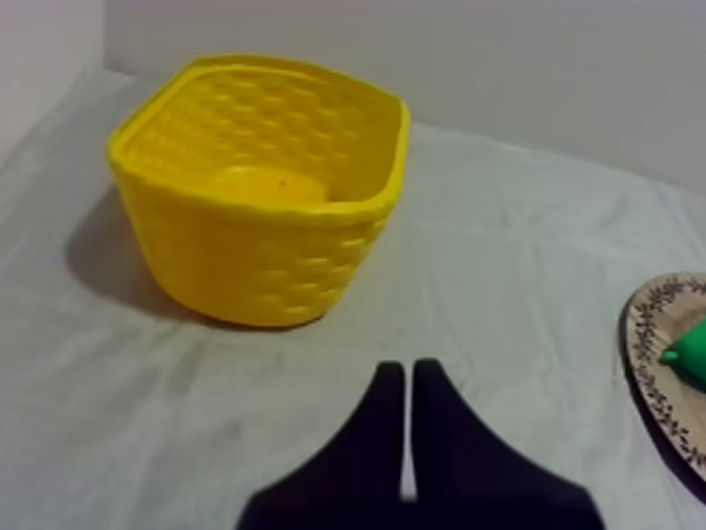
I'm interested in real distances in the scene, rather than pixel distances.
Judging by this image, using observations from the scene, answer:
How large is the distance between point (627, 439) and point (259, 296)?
0.28 m

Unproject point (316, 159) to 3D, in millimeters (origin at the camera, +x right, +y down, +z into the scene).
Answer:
(-36, -101, 521)

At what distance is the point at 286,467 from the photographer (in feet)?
0.97

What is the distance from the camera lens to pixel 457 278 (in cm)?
46.3

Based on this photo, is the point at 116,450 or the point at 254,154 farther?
the point at 254,154

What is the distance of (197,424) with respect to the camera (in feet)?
1.01

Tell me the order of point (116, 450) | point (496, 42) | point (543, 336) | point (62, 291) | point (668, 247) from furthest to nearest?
point (496, 42)
point (668, 247)
point (543, 336)
point (62, 291)
point (116, 450)

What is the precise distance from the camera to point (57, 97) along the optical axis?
561mm

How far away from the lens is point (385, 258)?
46.6 centimetres

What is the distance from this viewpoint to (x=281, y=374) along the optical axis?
351mm

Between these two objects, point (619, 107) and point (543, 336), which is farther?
point (619, 107)

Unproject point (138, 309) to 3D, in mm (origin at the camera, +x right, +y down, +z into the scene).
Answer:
(-155, 31, 371)

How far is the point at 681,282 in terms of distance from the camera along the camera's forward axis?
504 millimetres

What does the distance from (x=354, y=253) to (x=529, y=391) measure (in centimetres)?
16.3

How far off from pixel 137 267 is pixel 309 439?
196mm

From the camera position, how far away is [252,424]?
1.038 feet

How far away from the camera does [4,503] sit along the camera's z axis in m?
0.24

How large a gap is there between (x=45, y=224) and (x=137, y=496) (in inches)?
10.60

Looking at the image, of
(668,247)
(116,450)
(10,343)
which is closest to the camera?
(116,450)

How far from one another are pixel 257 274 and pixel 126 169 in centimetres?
10.3

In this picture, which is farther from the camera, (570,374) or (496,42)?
(496,42)

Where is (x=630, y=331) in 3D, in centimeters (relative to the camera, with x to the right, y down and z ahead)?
(24.1, 5.9, 42.9)

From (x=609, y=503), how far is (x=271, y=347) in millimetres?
252
